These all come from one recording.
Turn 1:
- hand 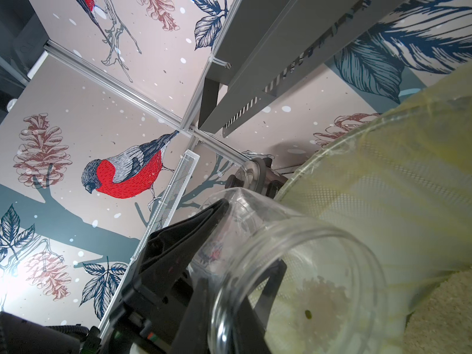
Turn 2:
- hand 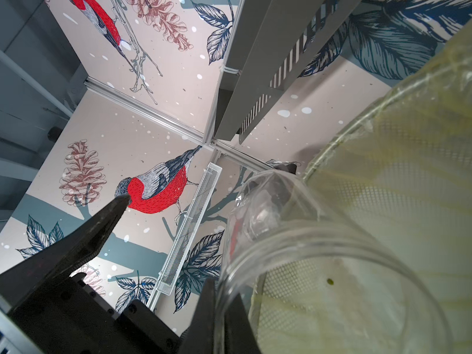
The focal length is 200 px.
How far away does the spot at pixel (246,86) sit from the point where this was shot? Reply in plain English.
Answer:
The range from the camera to the spot at pixel (246,86) is 9.7 inches.
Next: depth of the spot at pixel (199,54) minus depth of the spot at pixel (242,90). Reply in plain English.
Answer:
With the spot at pixel (242,90) set to zero depth, the spot at pixel (199,54) sits at 8.5 inches.
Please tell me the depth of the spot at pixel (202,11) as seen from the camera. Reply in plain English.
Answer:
Looking through the camera, the spot at pixel (202,11) is about 14.6 inches away.
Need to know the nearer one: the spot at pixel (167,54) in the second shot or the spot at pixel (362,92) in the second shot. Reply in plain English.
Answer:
Comparing the spot at pixel (167,54) in the second shot and the spot at pixel (362,92) in the second shot, the smaller distance from the camera belongs to the spot at pixel (362,92) in the second shot.
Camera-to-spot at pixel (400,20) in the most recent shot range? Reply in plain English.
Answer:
Measured from the camera, the spot at pixel (400,20) in the most recent shot is 11.4 inches away.
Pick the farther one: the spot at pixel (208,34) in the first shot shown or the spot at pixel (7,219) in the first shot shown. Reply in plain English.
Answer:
Of the two, the spot at pixel (208,34) in the first shot shown and the spot at pixel (7,219) in the first shot shown, the farther is the spot at pixel (7,219) in the first shot shown.
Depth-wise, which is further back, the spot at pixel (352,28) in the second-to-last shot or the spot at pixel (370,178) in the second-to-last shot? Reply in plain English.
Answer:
As for the spot at pixel (352,28) in the second-to-last shot and the spot at pixel (370,178) in the second-to-last shot, the farther away is the spot at pixel (370,178) in the second-to-last shot.
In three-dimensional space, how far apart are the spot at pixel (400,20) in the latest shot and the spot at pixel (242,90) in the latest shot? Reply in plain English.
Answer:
The spot at pixel (242,90) in the latest shot lies at a distance from the spot at pixel (400,20) in the latest shot of about 9.4 inches.
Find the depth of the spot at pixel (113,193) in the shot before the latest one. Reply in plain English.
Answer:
Along the camera's viewing axis, the spot at pixel (113,193) in the shot before the latest one is 28.1 inches out.
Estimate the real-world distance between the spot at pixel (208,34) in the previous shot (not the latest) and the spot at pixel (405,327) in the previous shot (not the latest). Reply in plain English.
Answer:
In the real scene, the spot at pixel (208,34) in the previous shot (not the latest) and the spot at pixel (405,327) in the previous shot (not the latest) are separated by 22.6 inches, point to point.
